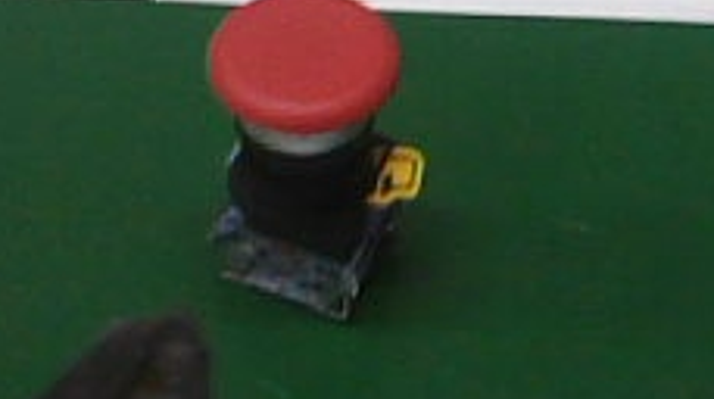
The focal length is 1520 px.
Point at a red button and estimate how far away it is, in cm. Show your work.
Position in the image: (303, 60)
Edge pixels: (210, 60), (400, 60)
Span in pixels = 400 - 210 = 190 px
Real span ≈ 3.9 cm
Distance from the camera = focal length × real span / span in pixels = 1520 × 3.9 / 190 = 31.2 cm
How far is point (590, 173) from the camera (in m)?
0.383
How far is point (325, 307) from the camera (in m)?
0.347
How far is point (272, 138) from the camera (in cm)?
31.7
